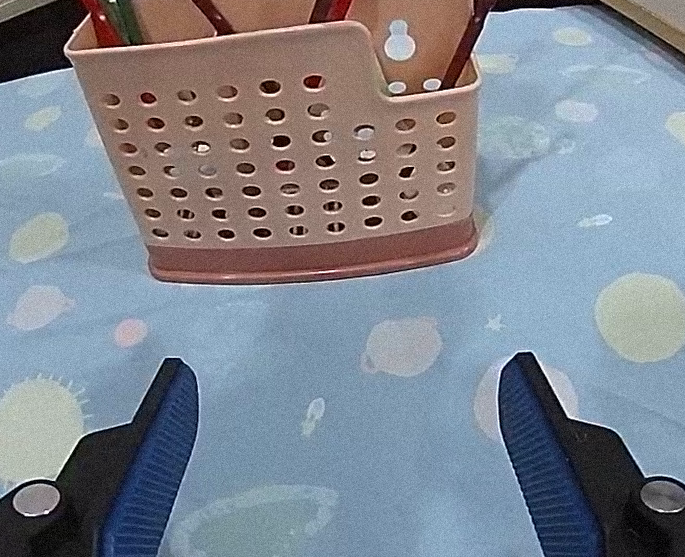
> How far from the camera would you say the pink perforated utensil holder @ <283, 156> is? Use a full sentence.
From where the picture was taken, the pink perforated utensil holder @ <283, 156> is about 297 millimetres away.
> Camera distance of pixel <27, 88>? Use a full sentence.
From the lens, pixel <27, 88> is about 546 millimetres away.
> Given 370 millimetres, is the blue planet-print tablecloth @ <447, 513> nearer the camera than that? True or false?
True
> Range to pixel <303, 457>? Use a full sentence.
The distance from the camera to pixel <303, 457> is 284 millimetres.
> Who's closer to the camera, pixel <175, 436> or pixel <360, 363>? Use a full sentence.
Weighing pixel <175, 436> against pixel <360, 363> for camera distance, the nearer is pixel <175, 436>.
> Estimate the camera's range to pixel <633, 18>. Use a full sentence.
Seen from the camera, pixel <633, 18> lies at a depth of 474 millimetres.
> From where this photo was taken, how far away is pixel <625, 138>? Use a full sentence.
Pixel <625, 138> is at a depth of 401 millimetres.
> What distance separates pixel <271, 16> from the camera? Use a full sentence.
Pixel <271, 16> is at a depth of 307 millimetres.
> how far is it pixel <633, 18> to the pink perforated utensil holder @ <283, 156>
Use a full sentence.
The estimated distance from the pink perforated utensil holder @ <283, 156> to pixel <633, 18> is 363 millimetres.
